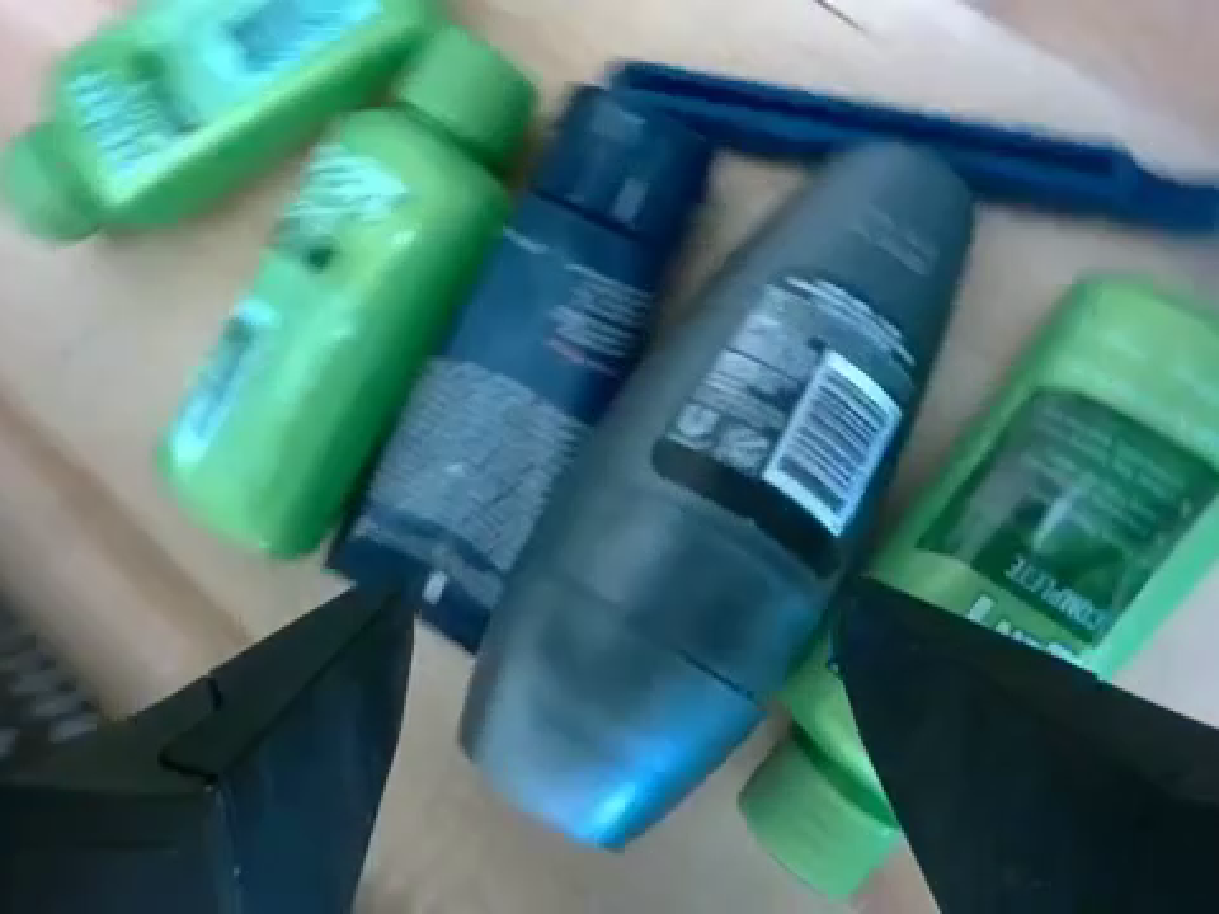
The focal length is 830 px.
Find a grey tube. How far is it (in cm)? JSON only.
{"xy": [747, 483], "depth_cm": 11.1}
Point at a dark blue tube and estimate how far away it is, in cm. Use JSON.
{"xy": [544, 331], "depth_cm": 13.9}
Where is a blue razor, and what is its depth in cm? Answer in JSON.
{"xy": [981, 163], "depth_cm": 13.3}
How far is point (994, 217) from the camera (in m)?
0.138
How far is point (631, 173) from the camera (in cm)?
13.6
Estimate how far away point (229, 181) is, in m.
0.165
